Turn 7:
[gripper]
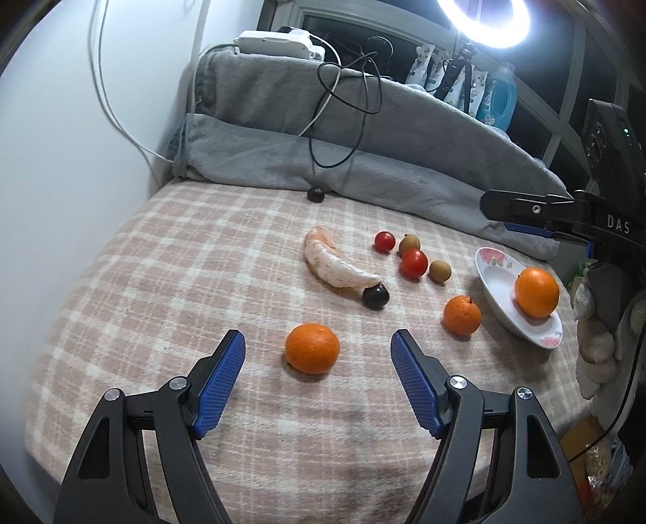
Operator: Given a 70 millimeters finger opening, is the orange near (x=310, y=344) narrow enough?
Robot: yes
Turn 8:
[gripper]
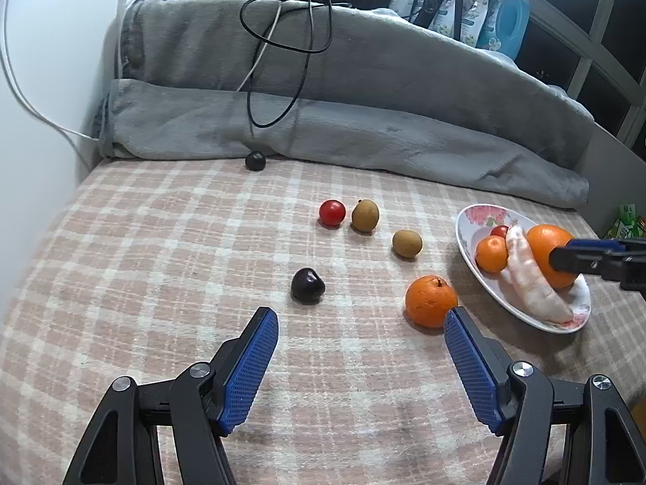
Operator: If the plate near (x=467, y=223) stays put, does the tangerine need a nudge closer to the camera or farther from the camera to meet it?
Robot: farther
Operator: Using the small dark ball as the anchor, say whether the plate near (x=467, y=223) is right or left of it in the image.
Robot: right
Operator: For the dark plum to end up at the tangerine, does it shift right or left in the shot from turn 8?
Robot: right
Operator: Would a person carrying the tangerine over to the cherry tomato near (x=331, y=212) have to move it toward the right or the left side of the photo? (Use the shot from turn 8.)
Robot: left
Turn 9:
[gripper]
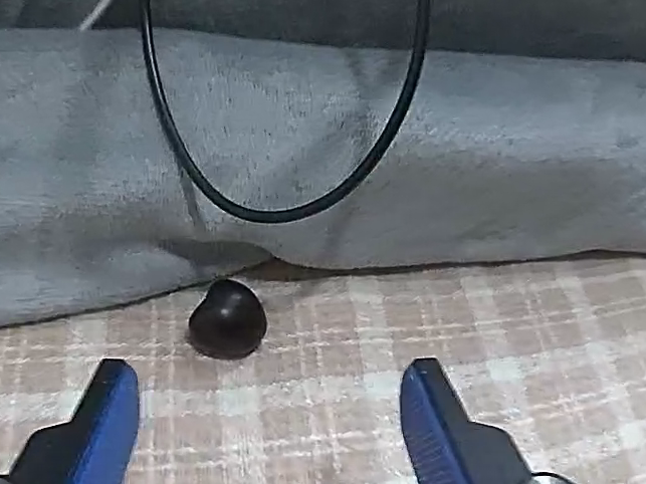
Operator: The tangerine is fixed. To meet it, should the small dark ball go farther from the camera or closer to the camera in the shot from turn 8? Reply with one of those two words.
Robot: closer
